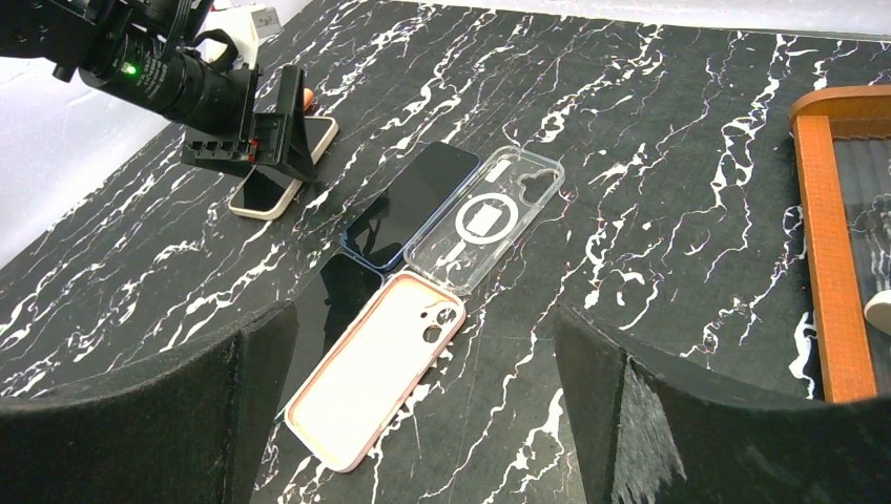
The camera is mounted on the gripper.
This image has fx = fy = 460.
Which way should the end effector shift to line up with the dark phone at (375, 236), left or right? To bring the tool in line with the dark phone at (375, 236), nudge it left.
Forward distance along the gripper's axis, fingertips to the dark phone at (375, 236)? Counting only the direction the gripper points, the dark phone at (375, 236) is ahead of the jaw tips by 20.2 cm.
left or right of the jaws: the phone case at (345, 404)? The phone case at (345, 404) is positioned to the gripper's left.
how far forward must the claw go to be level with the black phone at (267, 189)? To be level with the black phone at (267, 189), the gripper must still advance 30.0 cm.
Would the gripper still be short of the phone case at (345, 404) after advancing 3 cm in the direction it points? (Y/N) Y.
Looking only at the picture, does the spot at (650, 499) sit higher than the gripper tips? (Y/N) N.
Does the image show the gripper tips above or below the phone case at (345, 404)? The gripper tips appear above the phone case at (345, 404) in the image.
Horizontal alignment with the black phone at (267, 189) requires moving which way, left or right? To center on the black phone at (267, 189), the arm must translate left.
